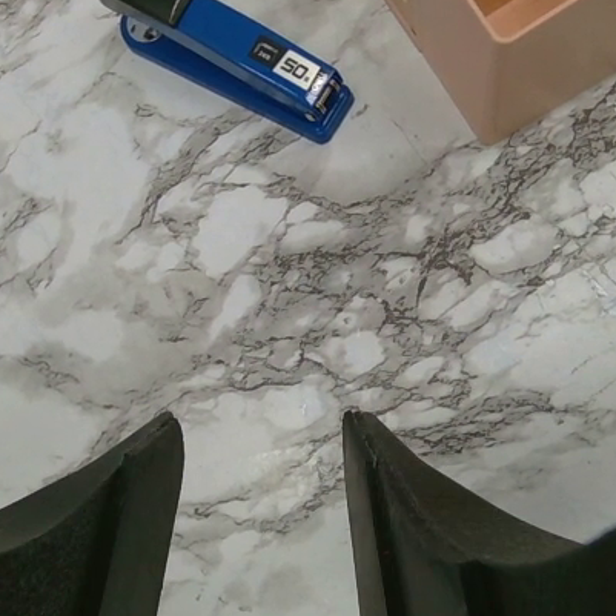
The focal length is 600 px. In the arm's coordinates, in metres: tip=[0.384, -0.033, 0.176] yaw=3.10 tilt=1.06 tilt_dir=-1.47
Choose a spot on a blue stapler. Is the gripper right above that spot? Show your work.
Blue stapler: at (174, 26)
Where the gripper would land: (356, 437)
Offset right in the picture ≈ -0.076 m
Offset up in the picture ≈ 0.202 m
Picture right, in the arm's axes = (cos(yaw), sin(yaw)) = (cos(3.10), sin(3.10)) = (-0.999, 0.042)
Picture up, in the arm's axes = (-sin(yaw), cos(yaw)) = (-0.042, -0.999)
Move = offset right × picture right + offset up × picture up = -0.076 × (-0.999, 0.042) + 0.202 × (-0.042, -0.999) = (0.067, -0.205) m
Goal = tip + move = (0.384, -0.033) + (0.067, -0.205) = (0.451, -0.238) m
Distance to move = √(0.067² + (-0.205)²) = 0.216 m
Lined up (within 0.02 m)? 0.216 ≥ 0.02, so no
